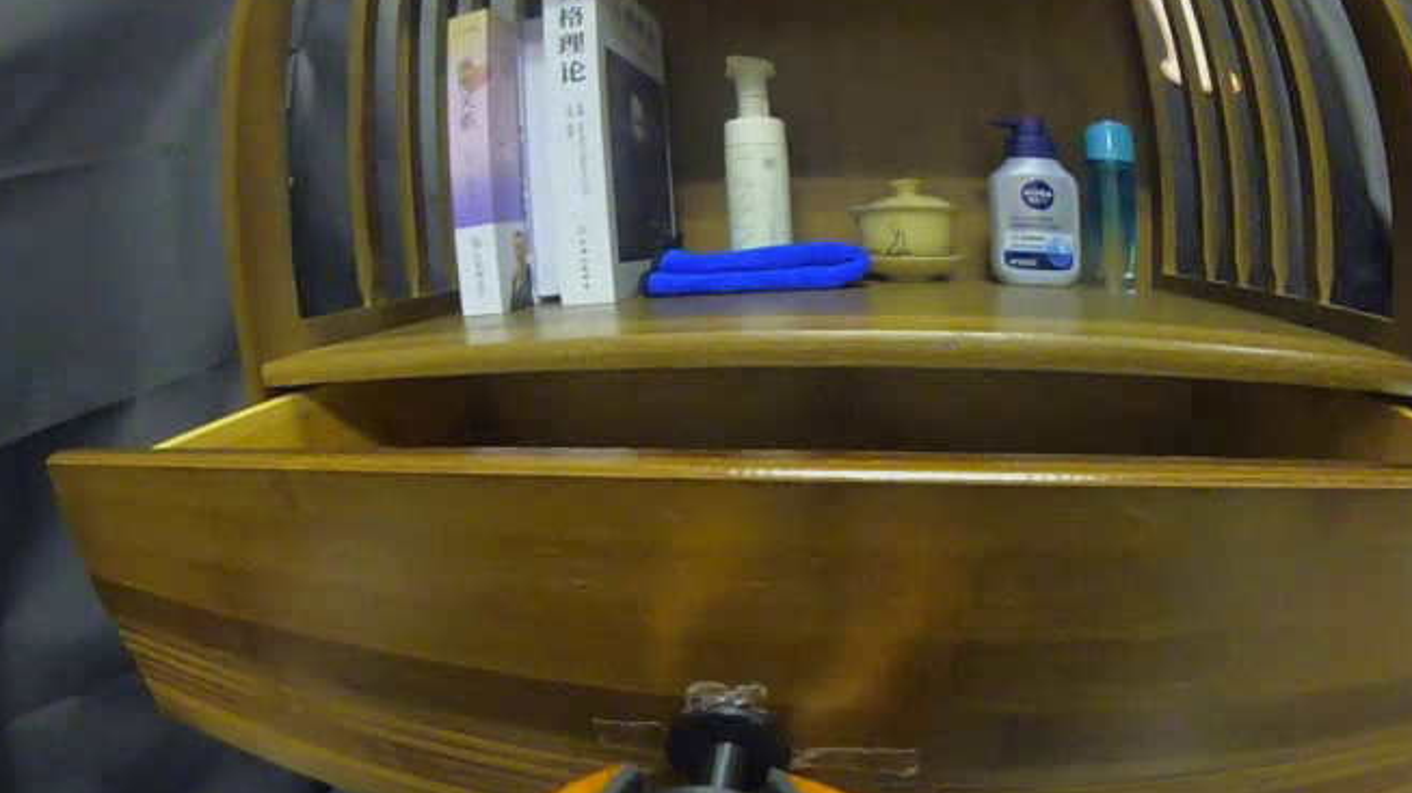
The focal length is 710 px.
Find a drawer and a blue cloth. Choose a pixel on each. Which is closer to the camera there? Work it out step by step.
Drawer: at (1144, 619), depth ≈ 12.0 cm
Blue cloth: at (779, 269), depth ≈ 40.9 cm
Comparison: 12.0 < 40.9
Closer to the camera: drawer
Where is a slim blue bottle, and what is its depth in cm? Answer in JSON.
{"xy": [1106, 143], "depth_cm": 37.4}
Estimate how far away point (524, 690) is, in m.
0.16
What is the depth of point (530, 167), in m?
0.40
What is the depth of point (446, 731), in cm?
17.3
